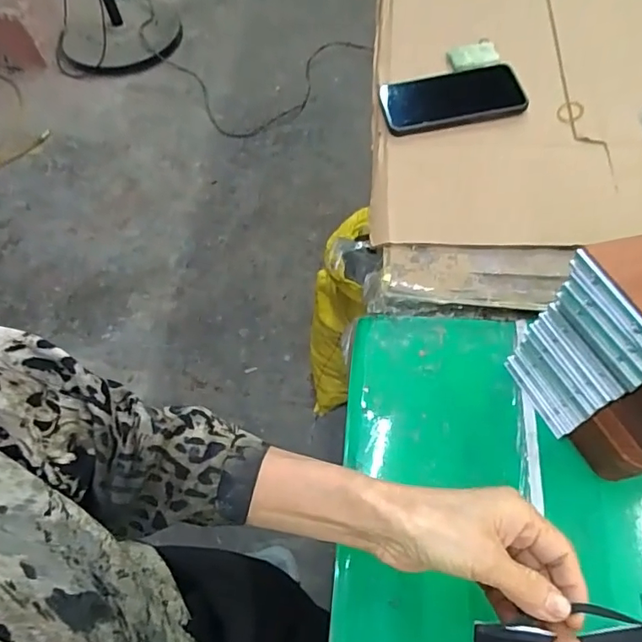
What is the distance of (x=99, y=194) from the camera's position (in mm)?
1546

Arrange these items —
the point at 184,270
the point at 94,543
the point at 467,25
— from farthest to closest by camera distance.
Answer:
the point at 184,270
the point at 467,25
the point at 94,543

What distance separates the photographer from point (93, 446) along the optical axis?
0.986 ft

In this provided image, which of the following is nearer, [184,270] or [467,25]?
[467,25]

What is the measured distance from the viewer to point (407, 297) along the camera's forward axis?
0.49 metres

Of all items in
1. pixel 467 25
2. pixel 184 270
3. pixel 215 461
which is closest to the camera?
pixel 215 461

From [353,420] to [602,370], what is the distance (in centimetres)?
20.6

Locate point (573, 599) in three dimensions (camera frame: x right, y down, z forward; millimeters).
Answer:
(135, 149, 268)

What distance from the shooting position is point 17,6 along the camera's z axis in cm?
176.1

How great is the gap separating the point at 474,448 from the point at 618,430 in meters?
0.11

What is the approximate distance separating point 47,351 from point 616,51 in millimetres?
1018

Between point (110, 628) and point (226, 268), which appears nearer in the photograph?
point (110, 628)

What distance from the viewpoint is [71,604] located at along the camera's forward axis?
214mm

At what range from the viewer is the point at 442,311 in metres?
0.49

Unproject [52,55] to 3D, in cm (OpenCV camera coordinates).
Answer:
(-91.6, -91.0, 183.4)

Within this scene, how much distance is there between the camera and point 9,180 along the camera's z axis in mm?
1592

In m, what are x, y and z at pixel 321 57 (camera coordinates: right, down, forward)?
(0.006, -0.864, 1.725)

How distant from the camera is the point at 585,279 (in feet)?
1.06

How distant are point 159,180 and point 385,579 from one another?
4.665ft

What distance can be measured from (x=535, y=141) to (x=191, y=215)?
1079 millimetres

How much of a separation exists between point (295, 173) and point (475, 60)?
96.5cm

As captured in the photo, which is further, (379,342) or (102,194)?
(102,194)

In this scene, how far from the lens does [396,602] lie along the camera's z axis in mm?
377
